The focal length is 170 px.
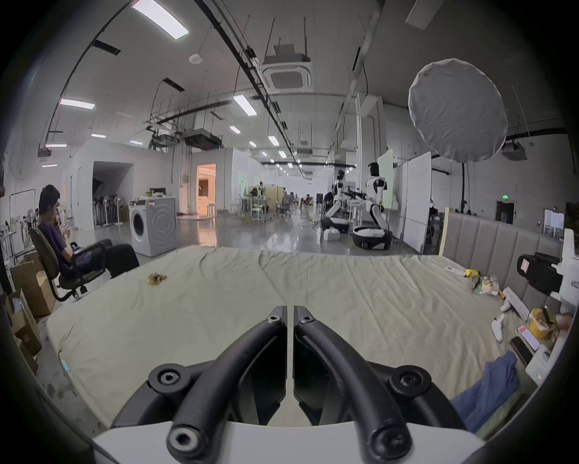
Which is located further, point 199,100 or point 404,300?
point 199,100

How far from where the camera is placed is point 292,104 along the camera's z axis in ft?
18.56

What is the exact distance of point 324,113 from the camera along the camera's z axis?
5.89 meters

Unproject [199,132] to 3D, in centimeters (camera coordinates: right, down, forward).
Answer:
(-341.1, -382.4, 521.5)

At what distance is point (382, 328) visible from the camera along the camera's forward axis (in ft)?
1.32

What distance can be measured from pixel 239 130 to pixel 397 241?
7.73 metres

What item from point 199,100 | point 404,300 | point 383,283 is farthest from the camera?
point 199,100

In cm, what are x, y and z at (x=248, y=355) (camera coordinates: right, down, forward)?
(-1.7, 5.2, 6.0)

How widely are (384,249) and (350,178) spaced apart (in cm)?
539.1

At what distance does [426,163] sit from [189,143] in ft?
25.24

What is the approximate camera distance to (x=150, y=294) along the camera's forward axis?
483mm

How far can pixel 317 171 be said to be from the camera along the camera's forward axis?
7081mm

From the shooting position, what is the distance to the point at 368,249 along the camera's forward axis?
2.74 metres

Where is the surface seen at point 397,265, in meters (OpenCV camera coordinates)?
(0.630, 0.189, 0.869)

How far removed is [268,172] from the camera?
24.018 ft

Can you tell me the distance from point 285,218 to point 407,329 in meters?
5.79

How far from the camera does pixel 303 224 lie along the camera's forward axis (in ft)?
17.09

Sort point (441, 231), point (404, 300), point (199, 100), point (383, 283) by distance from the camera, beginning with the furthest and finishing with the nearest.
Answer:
point (199, 100) > point (441, 231) > point (383, 283) > point (404, 300)

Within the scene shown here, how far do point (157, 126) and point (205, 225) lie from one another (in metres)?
4.21

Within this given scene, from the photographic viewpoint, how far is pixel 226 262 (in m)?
0.86

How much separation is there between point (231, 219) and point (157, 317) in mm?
5774

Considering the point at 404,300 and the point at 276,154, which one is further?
the point at 276,154
